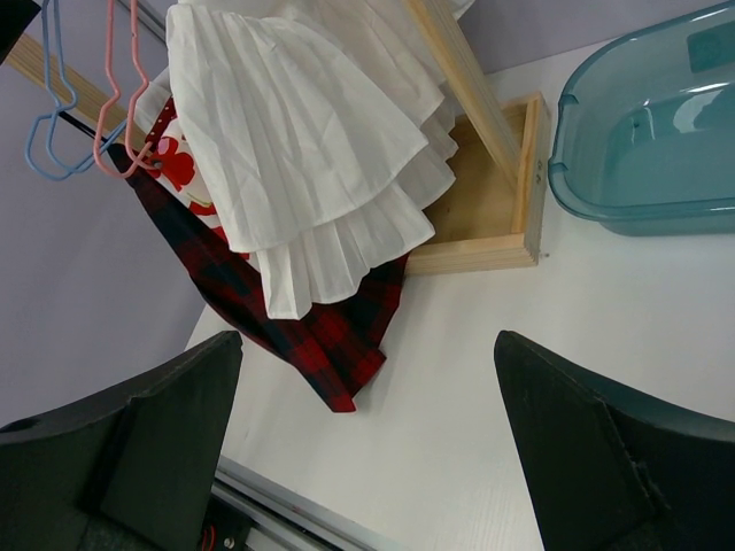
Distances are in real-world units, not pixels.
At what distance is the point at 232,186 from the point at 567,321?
1.193 ft

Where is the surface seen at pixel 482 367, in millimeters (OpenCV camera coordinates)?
(126, 100, 511)

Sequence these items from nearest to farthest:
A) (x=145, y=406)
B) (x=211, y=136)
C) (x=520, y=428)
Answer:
1. (x=145, y=406)
2. (x=520, y=428)
3. (x=211, y=136)

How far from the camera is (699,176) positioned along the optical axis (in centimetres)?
47.7

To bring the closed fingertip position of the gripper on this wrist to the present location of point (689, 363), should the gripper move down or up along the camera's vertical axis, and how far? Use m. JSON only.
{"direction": "down", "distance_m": 0.055}

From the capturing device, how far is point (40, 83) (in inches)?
23.59

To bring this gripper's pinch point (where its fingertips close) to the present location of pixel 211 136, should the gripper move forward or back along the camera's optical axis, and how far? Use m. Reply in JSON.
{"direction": "forward", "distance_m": 0.187}

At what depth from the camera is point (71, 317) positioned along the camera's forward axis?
2.574ft

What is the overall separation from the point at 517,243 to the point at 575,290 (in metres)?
0.081

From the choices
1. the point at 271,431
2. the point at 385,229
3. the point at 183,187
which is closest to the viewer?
the point at 183,187

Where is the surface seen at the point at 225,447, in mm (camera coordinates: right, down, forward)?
(-227, 259, 694)

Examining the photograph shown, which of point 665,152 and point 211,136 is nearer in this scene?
point 211,136

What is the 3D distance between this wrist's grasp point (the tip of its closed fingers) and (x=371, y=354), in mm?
444

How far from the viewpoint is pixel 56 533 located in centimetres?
6.5

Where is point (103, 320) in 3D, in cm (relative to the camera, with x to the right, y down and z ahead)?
(-49.6, 7.5, 82.5)

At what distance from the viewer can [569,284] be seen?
50.0 cm

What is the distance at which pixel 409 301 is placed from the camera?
62.0cm

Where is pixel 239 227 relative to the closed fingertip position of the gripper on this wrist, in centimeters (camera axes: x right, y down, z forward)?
(-10.5, -6.2, 21.2)

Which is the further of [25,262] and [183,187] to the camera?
[25,262]

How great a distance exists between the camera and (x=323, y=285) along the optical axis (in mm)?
448

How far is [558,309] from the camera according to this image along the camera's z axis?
1.617 ft

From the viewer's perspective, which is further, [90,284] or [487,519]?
[90,284]

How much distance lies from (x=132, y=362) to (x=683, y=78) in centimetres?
98.0

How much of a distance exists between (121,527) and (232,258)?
0.426 metres

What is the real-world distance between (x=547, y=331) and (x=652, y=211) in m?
0.159

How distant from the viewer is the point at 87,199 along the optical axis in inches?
31.31

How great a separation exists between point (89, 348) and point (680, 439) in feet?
3.079
